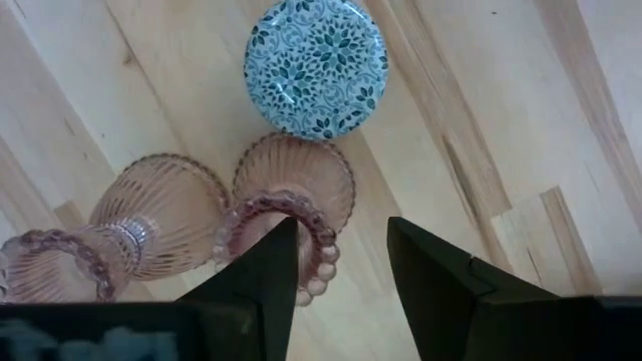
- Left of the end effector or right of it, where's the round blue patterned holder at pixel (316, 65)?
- For the round blue patterned holder, it's left.
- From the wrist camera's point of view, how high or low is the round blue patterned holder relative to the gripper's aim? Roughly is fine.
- About 52 mm up.
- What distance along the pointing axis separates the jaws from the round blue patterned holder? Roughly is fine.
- 50 mm more.
